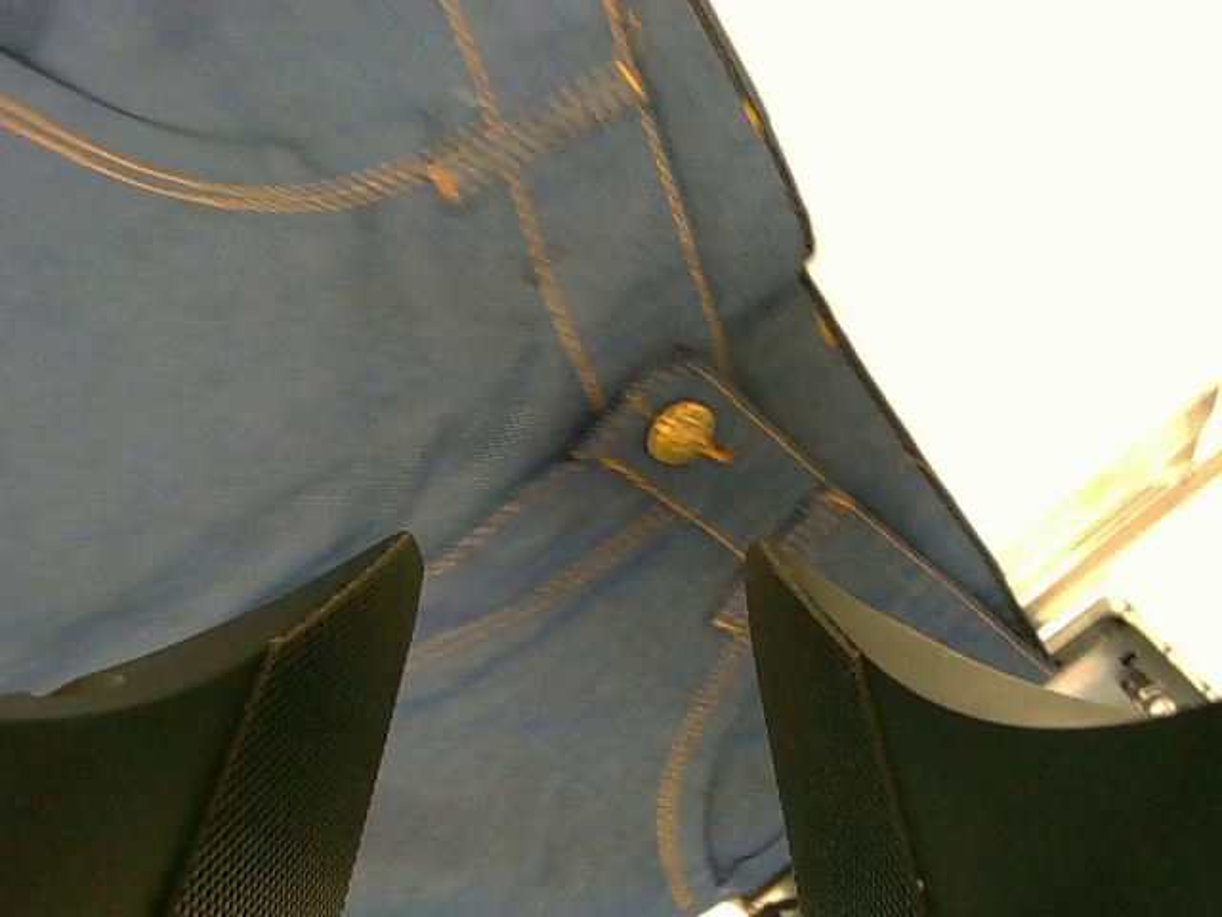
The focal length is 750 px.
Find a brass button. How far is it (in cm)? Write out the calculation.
Position in the image: (680, 434)
Endpoints: (687, 401), (689, 461)
Span in the image = √((689 − 687)² + (461 − 401)²) = 60 px
Actual span ≈ 2.0 cm
Distance = focal length × actual span / span in the image = 750 × 2.0 / 60 = 25.0 cm
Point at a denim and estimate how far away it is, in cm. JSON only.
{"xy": [277, 373], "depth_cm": 22.9}
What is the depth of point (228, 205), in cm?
21.0
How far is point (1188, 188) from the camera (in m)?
0.221
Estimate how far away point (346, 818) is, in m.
0.111
